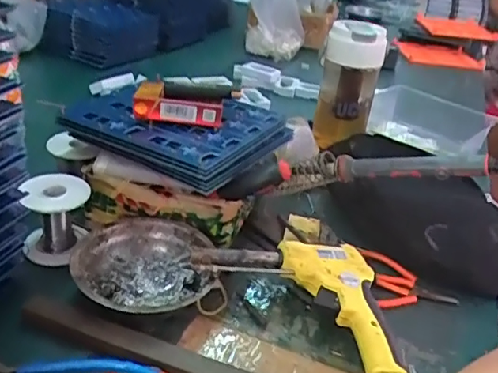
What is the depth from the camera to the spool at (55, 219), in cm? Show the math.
Edges: (54, 173), (54, 267)
Actual size across the line of sight ≈ 9.2 cm
Size in the image = 267 − 173 = 94 px
Focal length ≈ 520 px
Distance from the camera = focal length × actual size / size in the image = 520 × 9.2 / 94 = 50.9 cm
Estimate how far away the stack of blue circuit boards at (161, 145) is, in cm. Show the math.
Edges: (66, 107), (259, 159)
Actual size across the line of sight ≈ 21.7 cm
Size in the image = √((259 − 66)² + (159 − 107)²) = 200 px
Distance from the camera = focal length × actual size / size in the image = 520 × 21.7 / 200 = 56.4 cm
